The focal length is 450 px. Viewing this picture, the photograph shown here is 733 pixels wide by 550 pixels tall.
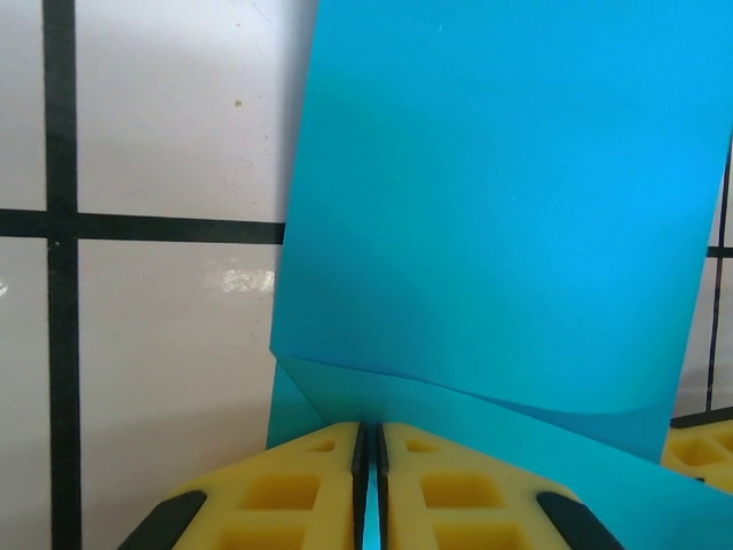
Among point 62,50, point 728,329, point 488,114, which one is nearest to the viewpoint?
point 62,50

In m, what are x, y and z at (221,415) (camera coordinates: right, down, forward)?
(-0.026, 0.025, 0.081)

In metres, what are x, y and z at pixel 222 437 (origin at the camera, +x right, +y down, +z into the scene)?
(-0.026, 0.029, 0.082)

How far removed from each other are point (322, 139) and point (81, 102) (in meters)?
0.039

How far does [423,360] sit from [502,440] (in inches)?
1.22

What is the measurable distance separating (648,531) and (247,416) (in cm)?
10.5

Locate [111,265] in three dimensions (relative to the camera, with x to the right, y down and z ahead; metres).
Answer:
(-0.040, -0.002, 0.071)

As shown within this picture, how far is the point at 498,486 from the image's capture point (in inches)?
2.62

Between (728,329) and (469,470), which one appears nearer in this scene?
(469,470)

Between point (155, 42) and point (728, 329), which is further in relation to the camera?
point (728, 329)

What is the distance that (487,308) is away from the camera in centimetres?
10.2

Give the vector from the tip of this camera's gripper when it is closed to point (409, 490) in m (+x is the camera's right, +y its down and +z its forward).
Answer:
(0.005, -0.004, -0.030)

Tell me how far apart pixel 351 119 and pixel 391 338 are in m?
0.044

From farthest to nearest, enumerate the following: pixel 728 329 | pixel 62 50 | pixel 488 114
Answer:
1. pixel 728 329
2. pixel 488 114
3. pixel 62 50

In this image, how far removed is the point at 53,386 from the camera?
69mm

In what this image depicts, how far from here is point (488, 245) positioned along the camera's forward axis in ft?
0.327

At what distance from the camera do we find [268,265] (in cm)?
8.3

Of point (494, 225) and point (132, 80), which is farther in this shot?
point (494, 225)

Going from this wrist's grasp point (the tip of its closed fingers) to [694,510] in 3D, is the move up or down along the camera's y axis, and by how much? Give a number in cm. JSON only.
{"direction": "down", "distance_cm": 2.4}

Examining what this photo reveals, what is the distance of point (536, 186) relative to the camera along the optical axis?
0.103 m

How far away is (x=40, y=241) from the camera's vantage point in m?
0.067

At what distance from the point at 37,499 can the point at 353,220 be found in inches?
2.69

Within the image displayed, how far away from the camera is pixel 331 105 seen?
0.277 feet

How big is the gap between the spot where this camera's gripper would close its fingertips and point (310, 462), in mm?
24

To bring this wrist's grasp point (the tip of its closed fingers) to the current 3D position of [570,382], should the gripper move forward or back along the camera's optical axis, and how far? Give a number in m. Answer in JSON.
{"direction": "forward", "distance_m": 0.022}

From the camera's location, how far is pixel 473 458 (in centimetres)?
7.4

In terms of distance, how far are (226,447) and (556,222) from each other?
0.283 feet
